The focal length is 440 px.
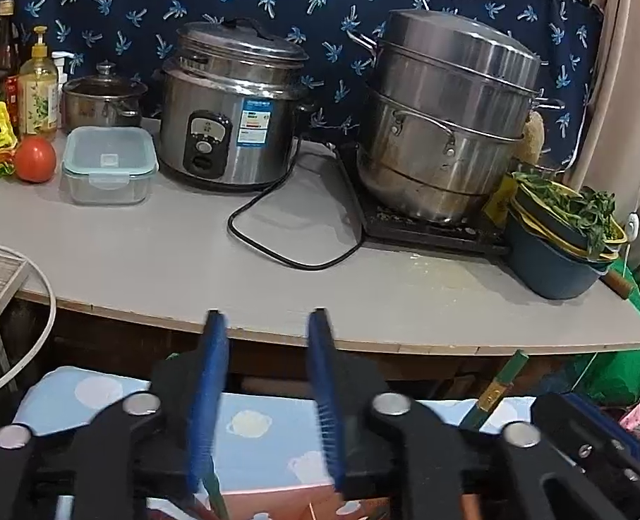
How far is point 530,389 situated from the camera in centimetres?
85.8

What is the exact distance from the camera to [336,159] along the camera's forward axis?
0.952 meters

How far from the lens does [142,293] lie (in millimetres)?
466

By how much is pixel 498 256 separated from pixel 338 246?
32.8 centimetres

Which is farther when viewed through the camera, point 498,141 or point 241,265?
point 498,141

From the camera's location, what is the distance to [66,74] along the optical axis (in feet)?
2.466

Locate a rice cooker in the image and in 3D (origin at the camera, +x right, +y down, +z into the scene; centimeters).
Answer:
(230, 111), at (-13.4, -22.5, 62.0)

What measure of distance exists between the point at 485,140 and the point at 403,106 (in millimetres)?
135

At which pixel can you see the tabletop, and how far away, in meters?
(195, 259), 0.545 meters

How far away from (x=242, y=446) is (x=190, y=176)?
453mm

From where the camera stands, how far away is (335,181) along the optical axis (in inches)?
34.27

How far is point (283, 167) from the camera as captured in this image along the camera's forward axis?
76.2 centimetres

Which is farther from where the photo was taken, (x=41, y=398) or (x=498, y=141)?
(x=498, y=141)

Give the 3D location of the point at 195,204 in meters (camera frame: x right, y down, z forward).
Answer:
(-0.196, -0.085, 0.659)

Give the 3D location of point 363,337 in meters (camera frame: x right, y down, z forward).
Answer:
(0.052, 0.092, 0.505)

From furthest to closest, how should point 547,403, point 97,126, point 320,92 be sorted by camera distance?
point 320,92 > point 97,126 > point 547,403

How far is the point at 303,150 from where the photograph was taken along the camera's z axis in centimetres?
98.2

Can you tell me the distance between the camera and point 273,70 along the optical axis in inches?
24.74

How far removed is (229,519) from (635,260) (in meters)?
1.396
